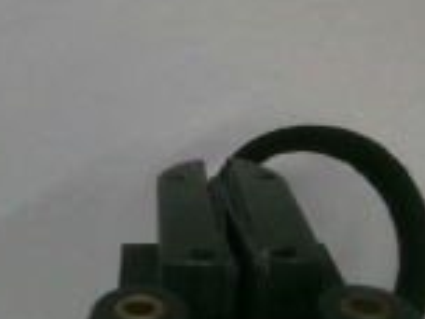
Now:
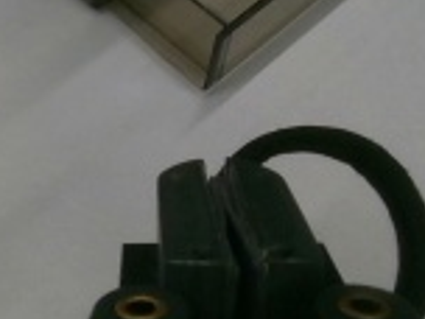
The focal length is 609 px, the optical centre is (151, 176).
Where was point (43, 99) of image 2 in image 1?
out of view
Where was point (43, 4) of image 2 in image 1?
out of view
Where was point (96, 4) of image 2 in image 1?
out of view
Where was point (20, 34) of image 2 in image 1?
out of view
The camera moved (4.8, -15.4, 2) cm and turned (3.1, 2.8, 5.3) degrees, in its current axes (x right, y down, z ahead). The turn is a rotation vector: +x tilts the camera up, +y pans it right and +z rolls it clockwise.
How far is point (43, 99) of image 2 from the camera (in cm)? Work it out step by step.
In image 1: out of view, so can't triangulate
Depth ≈ 21.4 cm
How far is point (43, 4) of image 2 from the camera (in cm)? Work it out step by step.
In image 1: out of view, so can't triangulate
Depth ≈ 23.3 cm
